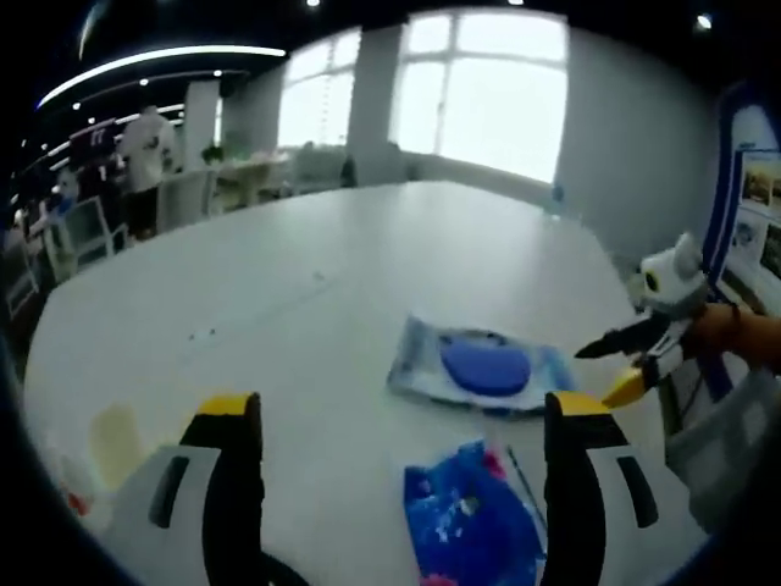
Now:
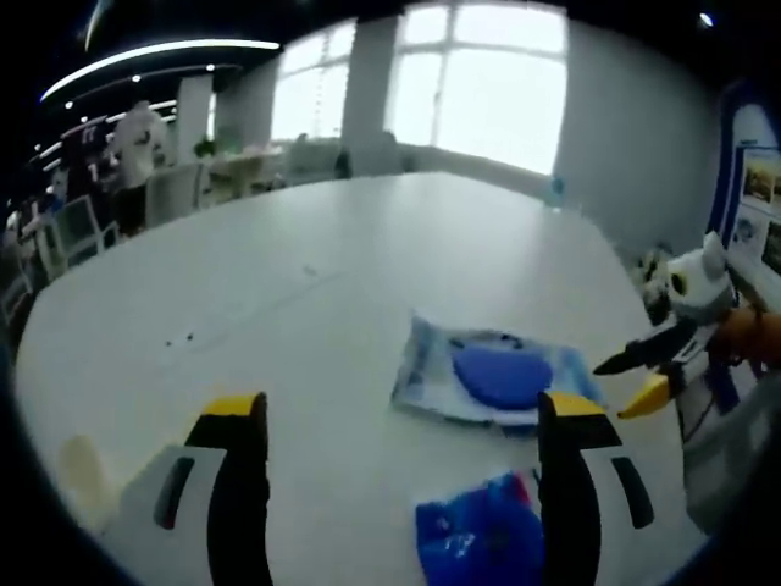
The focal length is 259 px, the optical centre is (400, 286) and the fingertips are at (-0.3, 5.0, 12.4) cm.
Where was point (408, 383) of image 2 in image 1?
[401, 370]
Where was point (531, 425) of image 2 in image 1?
[509, 409]
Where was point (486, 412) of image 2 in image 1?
[468, 396]
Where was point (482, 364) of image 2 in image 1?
[468, 357]
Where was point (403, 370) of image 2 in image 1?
[397, 360]
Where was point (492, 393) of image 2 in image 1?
[475, 381]
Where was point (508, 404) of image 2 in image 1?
[489, 390]
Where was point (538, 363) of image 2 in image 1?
[519, 358]
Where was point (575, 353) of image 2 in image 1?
[553, 351]
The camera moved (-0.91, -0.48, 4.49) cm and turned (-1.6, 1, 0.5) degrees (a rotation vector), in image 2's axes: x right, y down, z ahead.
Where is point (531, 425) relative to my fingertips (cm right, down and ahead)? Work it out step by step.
In image 1: (509, 409)
Lens distortion: too large to triangulate
Depth ≈ 18.3 cm
Right of the camera ≈ 11.5 cm
Down from the camera ≈ 12.3 cm
Offset = (right, down, depth) - fingertips = (11.5, 12.3, 18.3) - (-0.3, 5.0, 12.4) = (11.8, 7.3, 5.9) cm
Between the fingers? no
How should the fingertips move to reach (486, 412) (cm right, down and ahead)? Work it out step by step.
In image 1: (468, 396)
Lens distortion: too large to triangulate
Depth ≈ 19.1 cm
Right of the camera ≈ 7.2 cm
Down from the camera ≈ 10.6 cm
Offset = (right, down, depth) - fingertips = (7.2, 10.6, 19.1) - (-0.3, 5.0, 12.4) = (7.5, 5.6, 6.7) cm
Between the fingers? no
